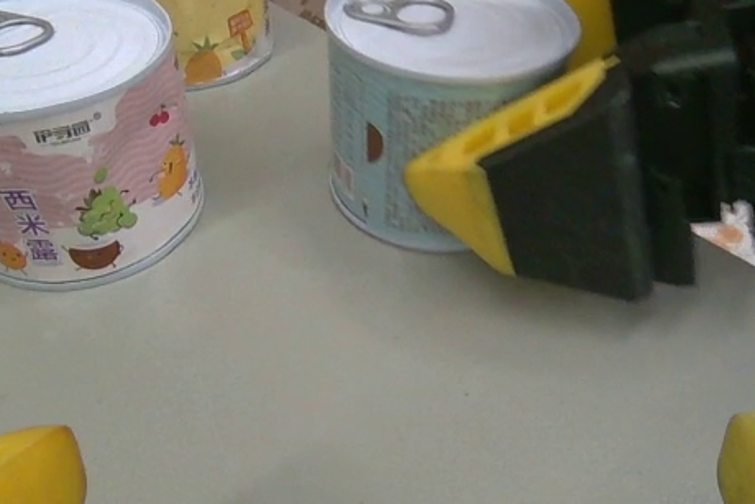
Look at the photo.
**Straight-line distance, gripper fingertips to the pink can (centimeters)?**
11.8

